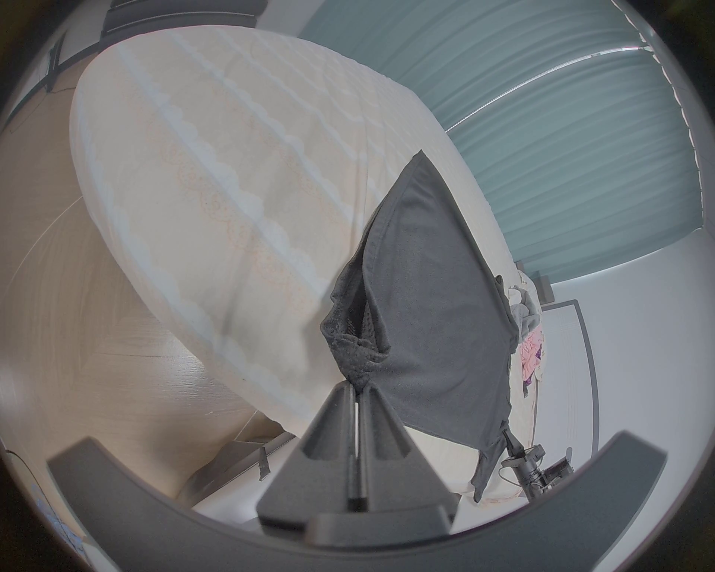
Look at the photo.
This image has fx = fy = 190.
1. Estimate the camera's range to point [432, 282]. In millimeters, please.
about 244 millimeters
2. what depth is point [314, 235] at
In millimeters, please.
about 148 millimeters
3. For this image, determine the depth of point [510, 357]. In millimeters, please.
about 452 millimeters
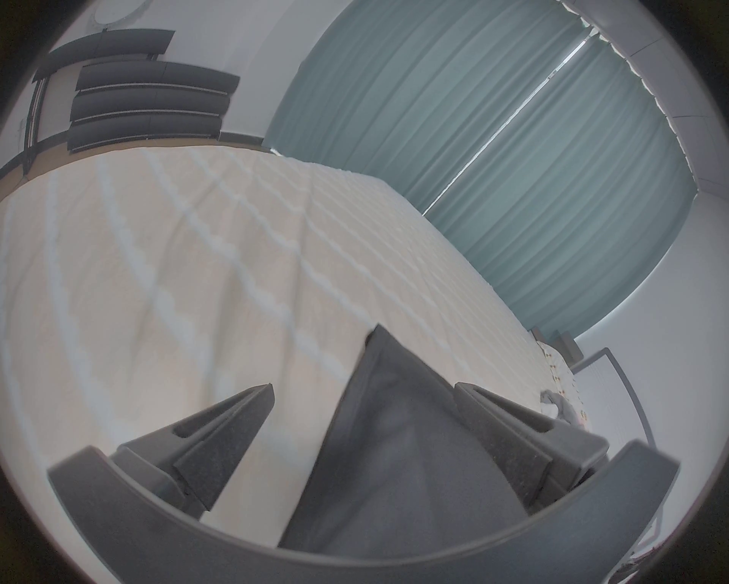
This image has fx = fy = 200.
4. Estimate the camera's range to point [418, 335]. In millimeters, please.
about 271 millimeters
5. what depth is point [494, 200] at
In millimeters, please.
about 1096 millimeters
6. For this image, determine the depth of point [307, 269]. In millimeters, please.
about 222 millimeters
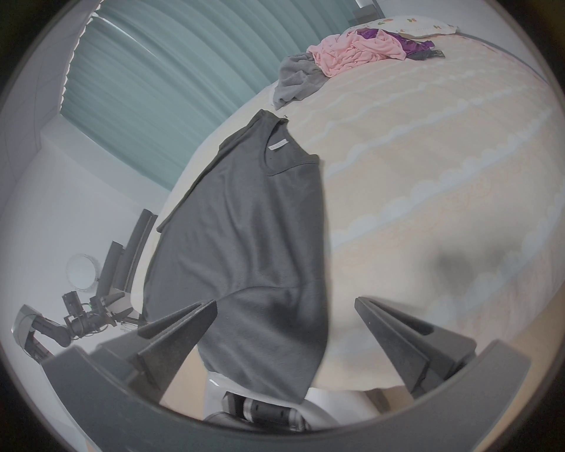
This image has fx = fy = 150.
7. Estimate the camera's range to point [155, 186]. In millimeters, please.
about 2051 millimeters
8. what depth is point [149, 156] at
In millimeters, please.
about 1630 millimeters
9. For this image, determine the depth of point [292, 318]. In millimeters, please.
about 104 millimeters
